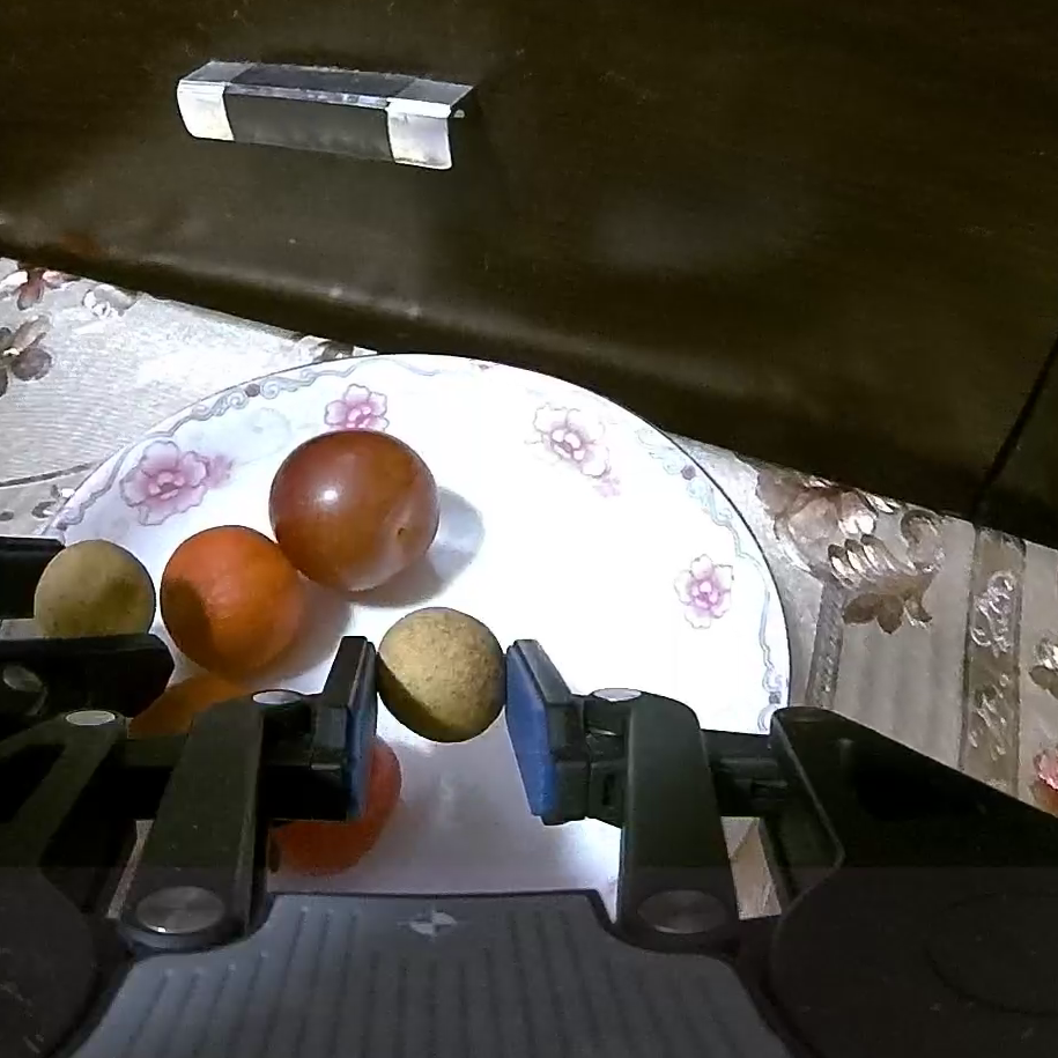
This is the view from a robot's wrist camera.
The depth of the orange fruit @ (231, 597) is 18.8 centimeters.
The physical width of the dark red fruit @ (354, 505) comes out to 4.0 centimeters.
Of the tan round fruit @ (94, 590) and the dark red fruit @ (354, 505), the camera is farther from the dark red fruit.
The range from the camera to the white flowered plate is 20.0 centimeters.
